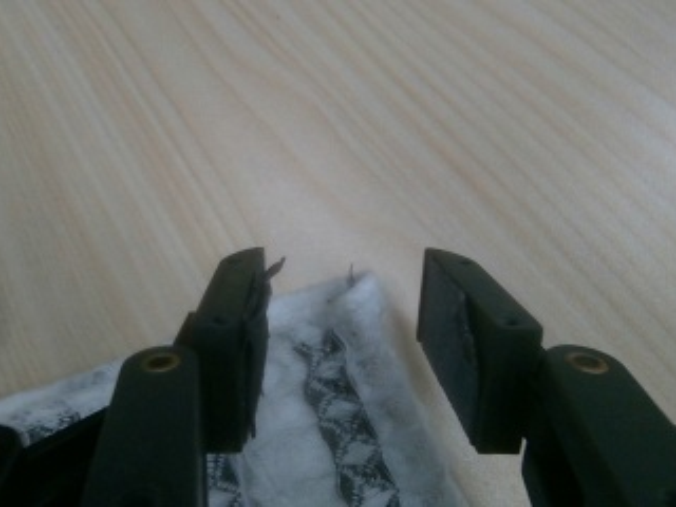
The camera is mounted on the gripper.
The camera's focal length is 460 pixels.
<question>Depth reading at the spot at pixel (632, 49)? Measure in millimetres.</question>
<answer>about 166 millimeters</answer>
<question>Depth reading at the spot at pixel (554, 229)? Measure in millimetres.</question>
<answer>about 137 millimeters</answer>
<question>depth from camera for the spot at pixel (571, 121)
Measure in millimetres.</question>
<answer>about 153 millimeters</answer>
